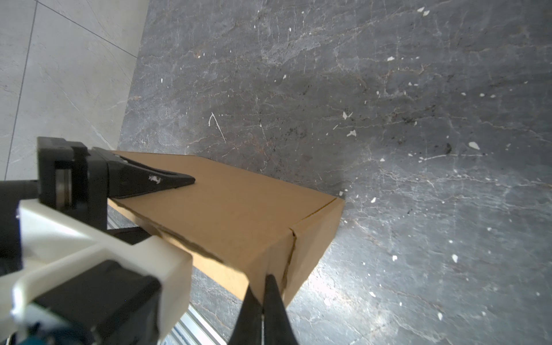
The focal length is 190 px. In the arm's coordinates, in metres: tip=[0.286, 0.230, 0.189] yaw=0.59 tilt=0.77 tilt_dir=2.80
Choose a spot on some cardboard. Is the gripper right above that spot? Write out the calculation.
Cardboard: at (254, 225)
Spot straight below the gripper: (282, 268)
Gap right in the image ≈ -0.013 m
Gap up in the image ≈ 0.023 m
Image right, in the arm's axes = (cos(yaw), sin(yaw)) = (cos(0.59), sin(0.59)) = (0.831, 0.556)
Image up, in the arm's axes = (-sin(yaw), cos(yaw)) = (-0.556, 0.831)
Move = gap right × image right + gap up × image up = -0.013 × (0.831, 0.556) + 0.023 × (-0.556, 0.831) = (-0.024, 0.012) m
Target = tip + move = (0.286, 0.230) + (-0.024, 0.012) = (0.262, 0.242) m
Distance to move = √((-0.024)² + 0.012²) = 0.027 m
Lined up (within 0.02 m)? 0.027 ≥ 0.02, so no
